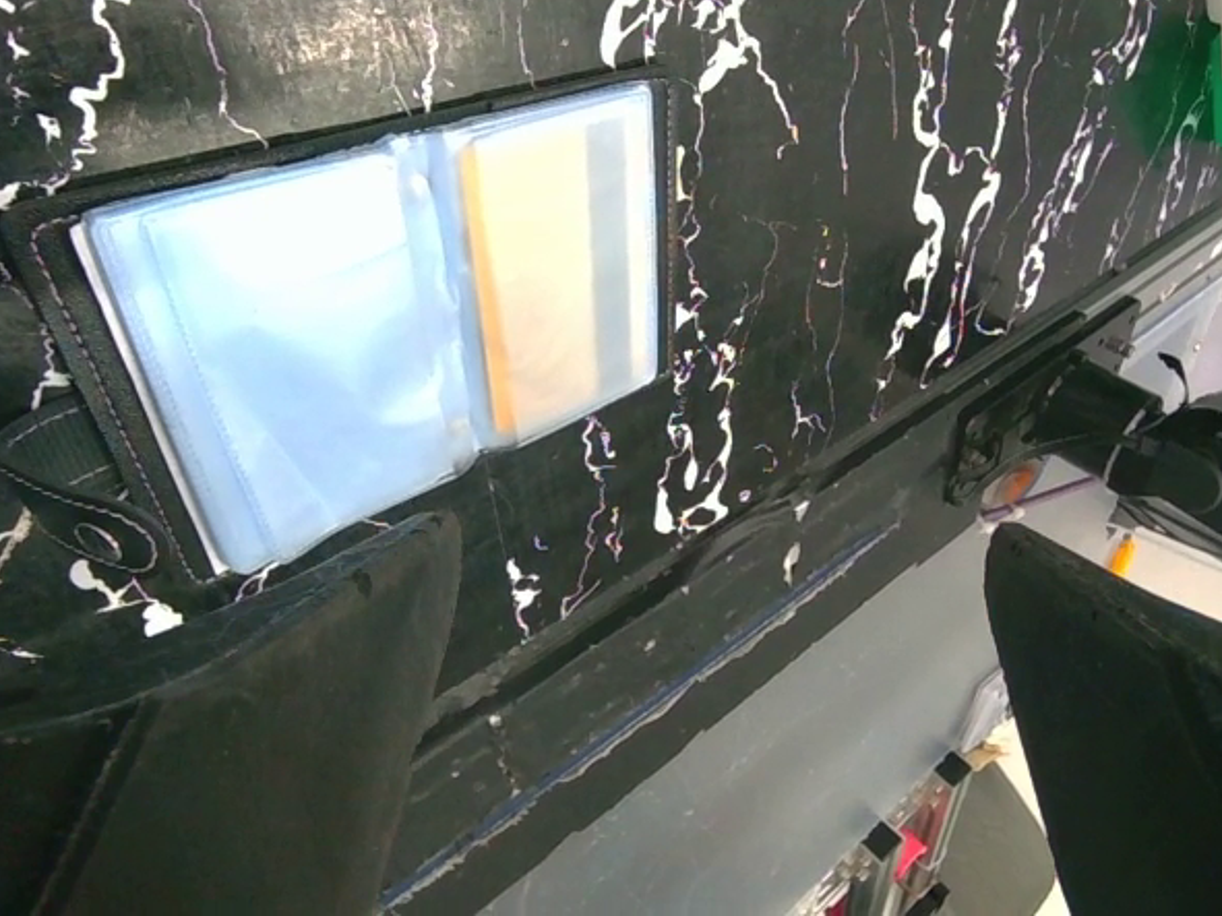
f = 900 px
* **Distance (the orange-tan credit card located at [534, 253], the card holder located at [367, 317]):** 47 mm
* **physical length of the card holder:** 137 mm
